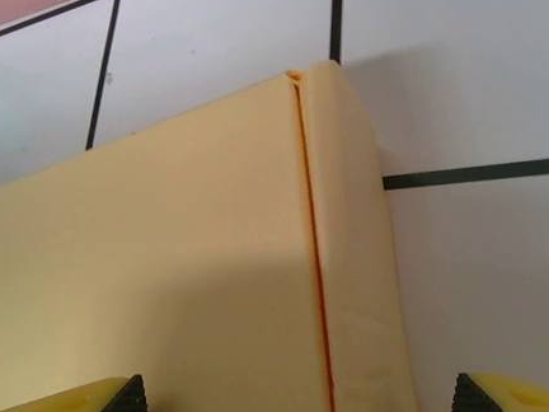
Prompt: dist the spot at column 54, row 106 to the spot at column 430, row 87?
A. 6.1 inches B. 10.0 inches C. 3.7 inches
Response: A.

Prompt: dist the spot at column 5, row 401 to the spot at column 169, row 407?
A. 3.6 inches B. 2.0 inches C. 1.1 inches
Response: B.

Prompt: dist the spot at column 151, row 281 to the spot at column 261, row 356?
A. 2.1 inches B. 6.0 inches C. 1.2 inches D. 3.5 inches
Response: C.

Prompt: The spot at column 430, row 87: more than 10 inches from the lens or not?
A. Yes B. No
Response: B.

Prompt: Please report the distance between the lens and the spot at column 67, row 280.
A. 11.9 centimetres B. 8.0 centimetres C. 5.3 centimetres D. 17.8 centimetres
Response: A.

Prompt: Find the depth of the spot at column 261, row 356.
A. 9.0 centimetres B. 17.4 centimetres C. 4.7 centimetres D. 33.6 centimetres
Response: A.

